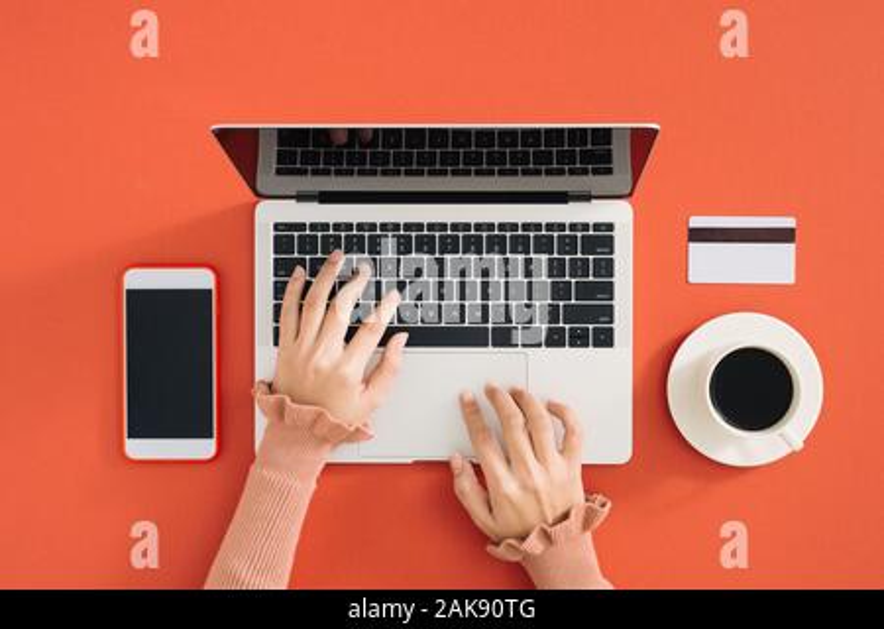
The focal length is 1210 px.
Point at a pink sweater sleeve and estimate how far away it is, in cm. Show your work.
Position in the image: (277, 494)
Endpoints: (238, 588), (311, 407)
Apparent size = √((311 − 238)² + (588 − 407)²) = 195 px
Physical size ≈ 14.6 cm
Distance from the camera = focal length × physical size ÷ apparent size = 1210 × 14.6 ÷ 195 = 90.6 cm
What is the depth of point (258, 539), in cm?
90.5
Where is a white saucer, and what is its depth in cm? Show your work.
Position in the image: (700, 409)
Endpoints: (688, 441), (796, 331)
Apparent size = √((796 − 688)² + (441 − 331)²) = 154 px
Physical size ≈ 12.1 cm
Distance from the camera = focal length × physical size ÷ apparent size = 1210 × 12.1 ÷ 154 = 95.1 cm
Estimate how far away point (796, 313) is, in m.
0.964
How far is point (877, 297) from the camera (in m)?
0.966
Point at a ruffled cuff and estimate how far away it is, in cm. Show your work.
Position in the image: (560, 549)
Endpoints: (499, 559), (609, 510)
Apparent size = √((609 − 499)² + (559 − 510)²) = 120 px
Physical size ≈ 9.2 cm
Distance from the camera = focal length × physical size ÷ apparent size = 1210 × 9.2 ÷ 120 = 92.8 cm
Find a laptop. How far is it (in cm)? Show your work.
Position in the image: (460, 262)
Endpoints: (213, 132), (629, 333)
Apparent size = √((629 − 213)² + (333 − 132)²) = 462 px
Physical size ≈ 35.8 cm
Distance from the camera = focal length × physical size ÷ apparent size = 1210 × 35.8 ÷ 462 = 93.8 cm
